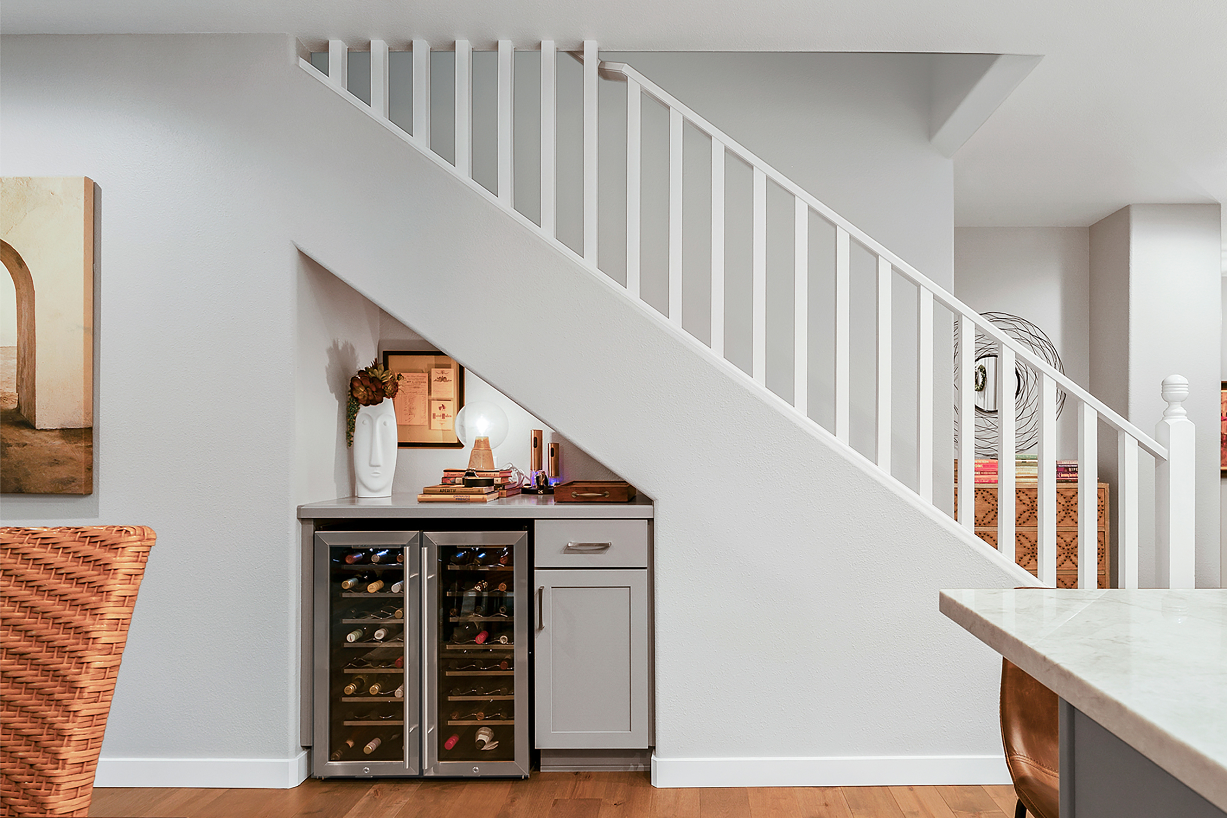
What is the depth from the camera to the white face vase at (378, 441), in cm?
308.8
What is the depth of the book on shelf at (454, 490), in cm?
295.9
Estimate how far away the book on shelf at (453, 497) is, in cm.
289.5
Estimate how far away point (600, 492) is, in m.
2.869
